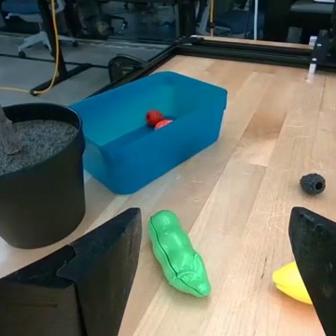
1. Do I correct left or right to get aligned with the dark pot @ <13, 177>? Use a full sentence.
Relative to the end effector, the dark pot @ <13, 177> falls on the left.
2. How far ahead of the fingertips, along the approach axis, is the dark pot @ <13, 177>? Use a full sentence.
The forward offset of the dark pot @ <13, 177> from the gripper's fingertips along the gripper's axis is 9.8cm.
